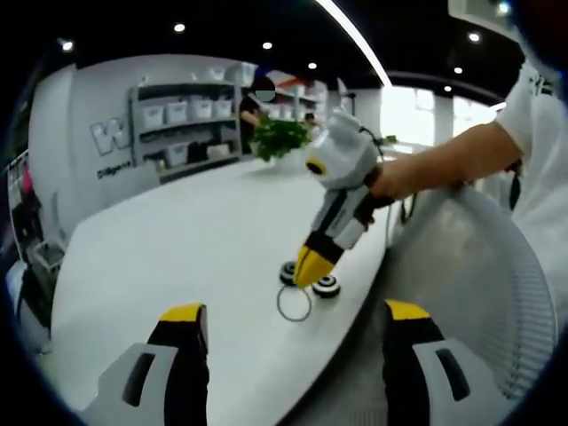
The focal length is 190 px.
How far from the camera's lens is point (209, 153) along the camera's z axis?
232.6 cm

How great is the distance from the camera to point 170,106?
152.6cm

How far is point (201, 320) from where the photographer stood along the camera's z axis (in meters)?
0.084

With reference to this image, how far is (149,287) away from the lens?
258mm

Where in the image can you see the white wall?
(105,135)

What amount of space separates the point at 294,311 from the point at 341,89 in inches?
90.60

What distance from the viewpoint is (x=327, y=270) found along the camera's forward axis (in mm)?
194

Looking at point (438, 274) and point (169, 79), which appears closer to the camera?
point (438, 274)

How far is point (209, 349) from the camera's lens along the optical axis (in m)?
0.175

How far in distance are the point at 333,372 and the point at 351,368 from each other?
0.022m

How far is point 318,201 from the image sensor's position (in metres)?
0.595

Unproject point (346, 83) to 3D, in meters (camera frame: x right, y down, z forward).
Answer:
(1.604, -3.841, 4.262)

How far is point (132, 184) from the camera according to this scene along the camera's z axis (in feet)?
3.044

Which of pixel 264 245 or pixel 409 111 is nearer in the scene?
pixel 264 245

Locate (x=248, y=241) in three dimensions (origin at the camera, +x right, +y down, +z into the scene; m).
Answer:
(-0.090, 0.052, 0.398)

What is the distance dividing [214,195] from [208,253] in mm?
391

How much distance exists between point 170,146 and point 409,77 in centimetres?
517.2

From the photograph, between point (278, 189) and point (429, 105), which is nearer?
point (278, 189)
